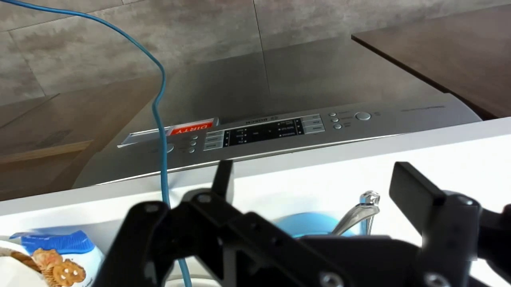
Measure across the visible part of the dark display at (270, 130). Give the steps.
Real size ~ 12.0 cm
Opposite edges: (223, 138), (302, 125)
Size in pixels = sqrt((302 - 223)**2 + (138 - 125)**2) = 80 px
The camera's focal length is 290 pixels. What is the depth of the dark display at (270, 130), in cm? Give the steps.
Distance = focal length * real size / size in pixels = 290 * 12.0 / 80 = 43.5 cm
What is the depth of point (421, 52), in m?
0.70
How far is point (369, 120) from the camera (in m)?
0.41
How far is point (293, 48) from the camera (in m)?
1.07
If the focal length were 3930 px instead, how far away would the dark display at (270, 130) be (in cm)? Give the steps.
Distance = focal length * real size / size in pixels = 3930 * 12.0 / 80 = 589.5 cm
